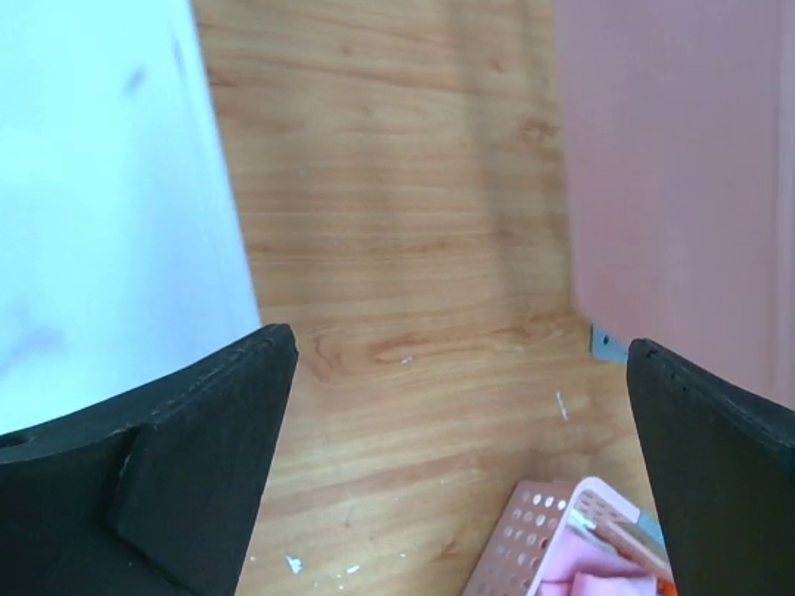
Measure the sideways offset of the pink basket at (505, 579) from the jaws.
Right by 3.2 cm.
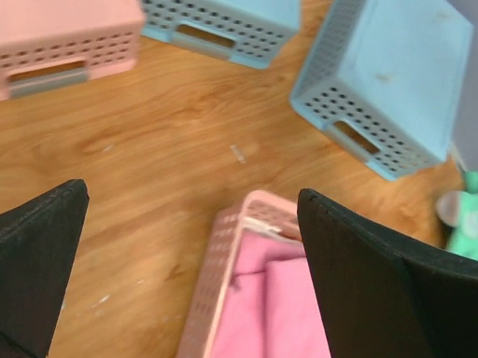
Measure the sideways offset of the pink basket at (3, 1) from the jaws.
Left by 16.2 cm.
